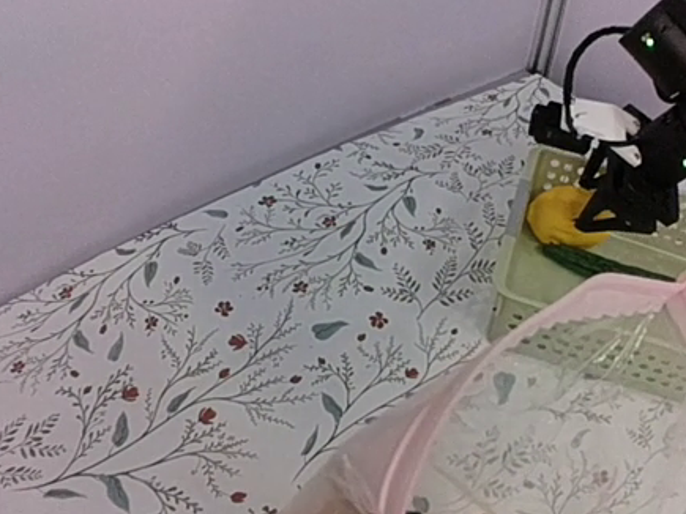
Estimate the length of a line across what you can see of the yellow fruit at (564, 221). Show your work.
Physical size ≈ 6.2 cm
Edges: (551, 190), (575, 246)
Size in pixels = √((575 - 551)² + (246 - 190)²) = 61 px
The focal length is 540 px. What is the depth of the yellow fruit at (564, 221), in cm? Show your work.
Distance from the camera = focal length × physical size / size in pixels = 540 × 6.2 / 61 = 54.9 cm
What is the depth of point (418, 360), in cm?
45.6
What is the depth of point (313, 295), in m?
0.493
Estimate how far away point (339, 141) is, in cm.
66.8
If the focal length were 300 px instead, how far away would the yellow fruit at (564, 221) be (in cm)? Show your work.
Distance from the camera = focal length × physical size / size in pixels = 300 × 6.2 / 61 = 30.5 cm
